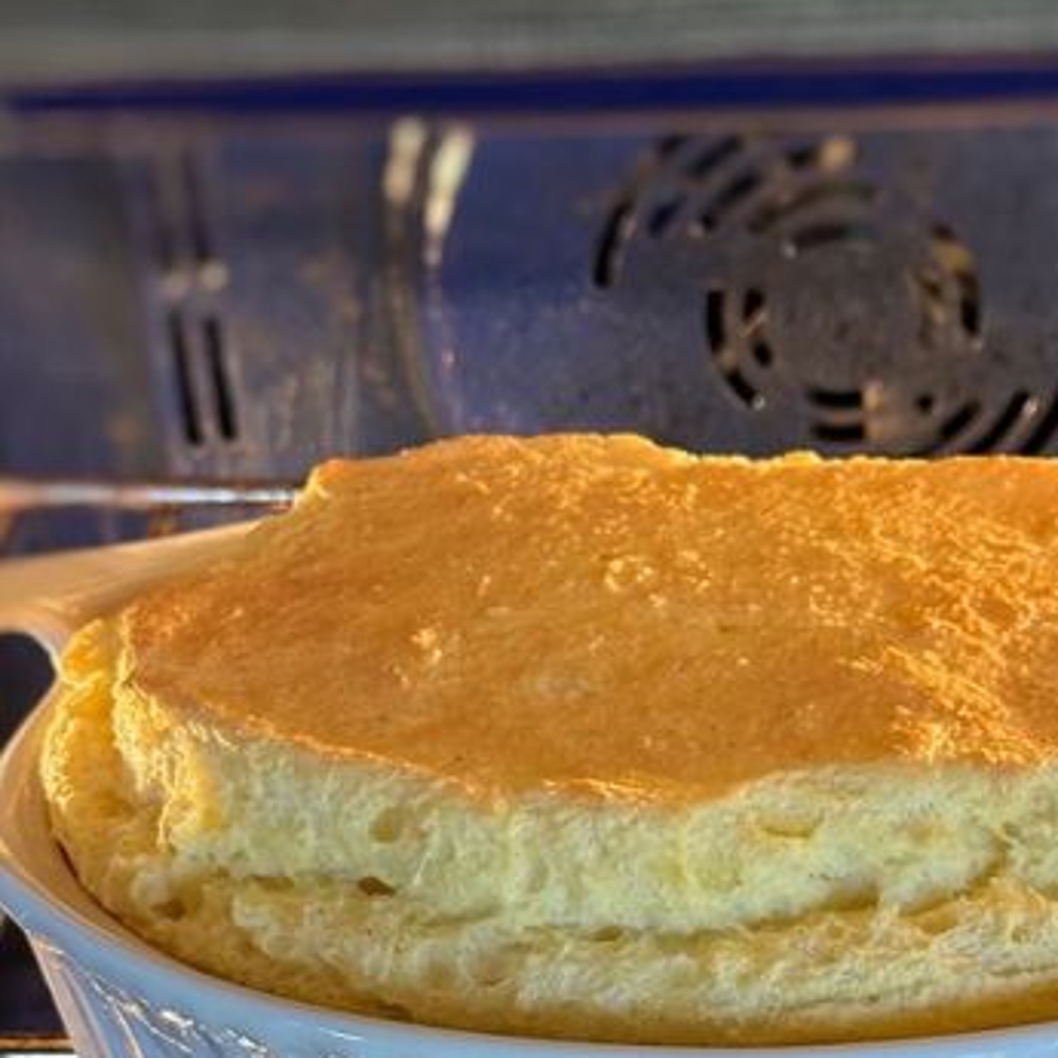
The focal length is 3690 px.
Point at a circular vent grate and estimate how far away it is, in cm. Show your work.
Location: (832, 295)
Edges: (636, 173), (1053, 437)
Size in pixels = √((1053 - 636)² + (437 - 173)²) = 494 px
Real size ≈ 11.3 cm
Distance from the camera = focal length · real size / size in pixels = 3690 · 11.3 / 494 = 84.4 cm
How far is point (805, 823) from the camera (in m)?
0.621
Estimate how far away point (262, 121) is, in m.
0.858
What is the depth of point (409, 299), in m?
0.857
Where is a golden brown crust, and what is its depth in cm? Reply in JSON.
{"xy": [734, 621], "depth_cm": 66.0}
